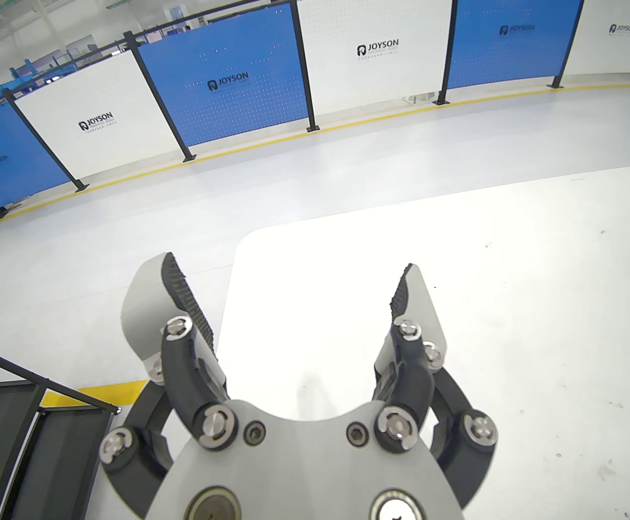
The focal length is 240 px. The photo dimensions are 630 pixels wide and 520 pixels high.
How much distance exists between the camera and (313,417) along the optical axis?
0.230 metres

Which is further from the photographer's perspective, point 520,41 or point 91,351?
point 520,41

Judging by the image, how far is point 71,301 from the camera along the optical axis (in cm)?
141.1

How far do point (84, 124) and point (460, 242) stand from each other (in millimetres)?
3415

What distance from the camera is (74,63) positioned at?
194.4 cm

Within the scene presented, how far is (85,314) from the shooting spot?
1.324m

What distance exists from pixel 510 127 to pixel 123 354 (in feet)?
10.858

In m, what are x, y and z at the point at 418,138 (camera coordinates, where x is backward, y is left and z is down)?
(-2.173, -0.922, -1.075)

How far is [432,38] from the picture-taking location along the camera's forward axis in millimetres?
2275

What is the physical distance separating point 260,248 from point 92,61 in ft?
10.123

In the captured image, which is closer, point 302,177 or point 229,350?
point 229,350

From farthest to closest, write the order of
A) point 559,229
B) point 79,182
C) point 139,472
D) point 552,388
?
point 79,182
point 559,229
point 552,388
point 139,472

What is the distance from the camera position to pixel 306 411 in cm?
23.4

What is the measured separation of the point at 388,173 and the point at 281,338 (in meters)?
1.819

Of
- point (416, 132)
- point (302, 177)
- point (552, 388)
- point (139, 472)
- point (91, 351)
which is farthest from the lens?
point (416, 132)

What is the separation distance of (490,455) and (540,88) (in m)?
4.257

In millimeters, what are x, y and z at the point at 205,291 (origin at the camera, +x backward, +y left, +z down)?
(-1324, 616, 174)

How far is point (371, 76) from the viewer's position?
8.014ft

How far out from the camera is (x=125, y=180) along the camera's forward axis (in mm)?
2557

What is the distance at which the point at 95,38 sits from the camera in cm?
197.4

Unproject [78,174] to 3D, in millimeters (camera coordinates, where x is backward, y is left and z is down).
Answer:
(-2491, 2670, -974)

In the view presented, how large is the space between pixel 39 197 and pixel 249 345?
4091 mm

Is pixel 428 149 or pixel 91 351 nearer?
pixel 91 351
